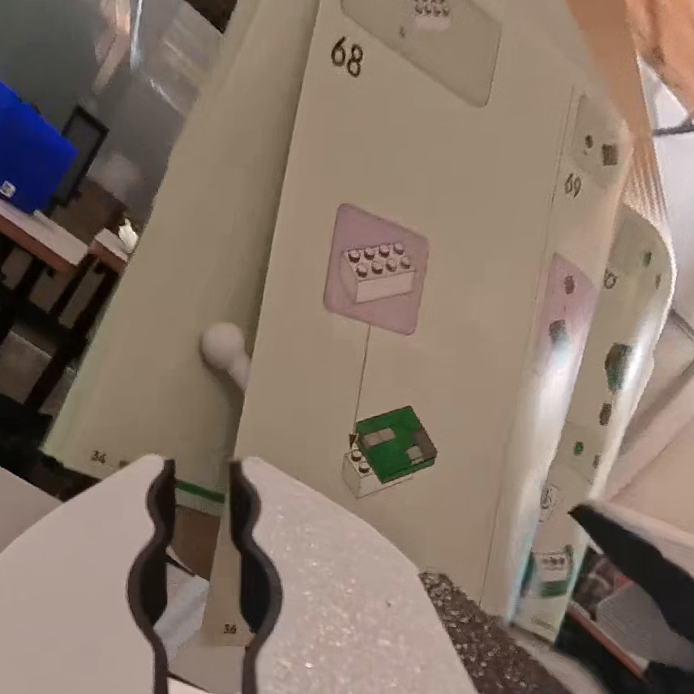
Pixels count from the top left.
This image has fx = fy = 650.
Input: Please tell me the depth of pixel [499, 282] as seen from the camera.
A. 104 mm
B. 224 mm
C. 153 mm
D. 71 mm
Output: B
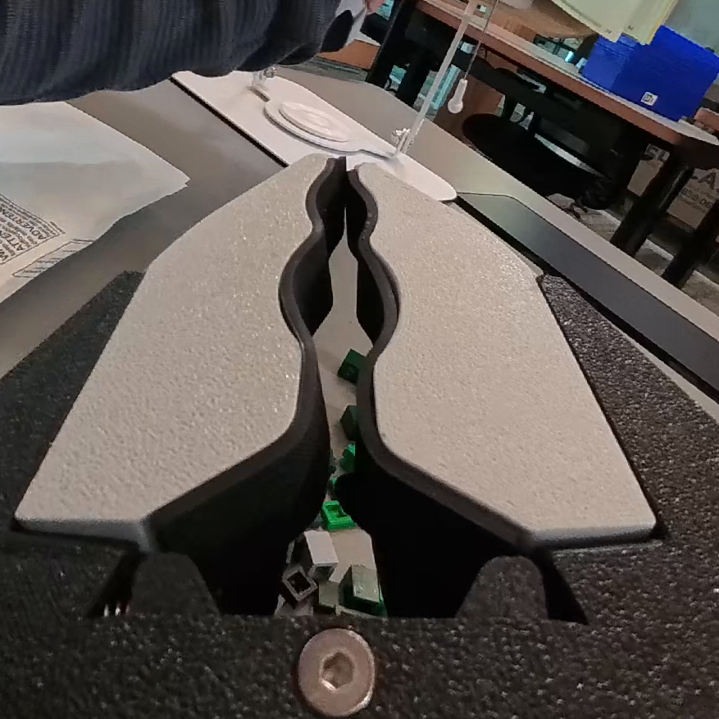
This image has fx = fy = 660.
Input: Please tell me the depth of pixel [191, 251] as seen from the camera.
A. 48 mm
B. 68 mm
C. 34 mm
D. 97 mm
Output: D
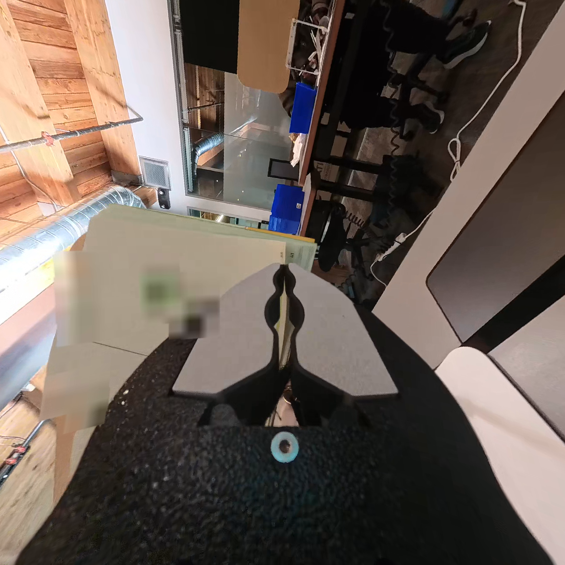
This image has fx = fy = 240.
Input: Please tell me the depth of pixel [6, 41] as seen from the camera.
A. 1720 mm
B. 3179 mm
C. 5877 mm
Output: A
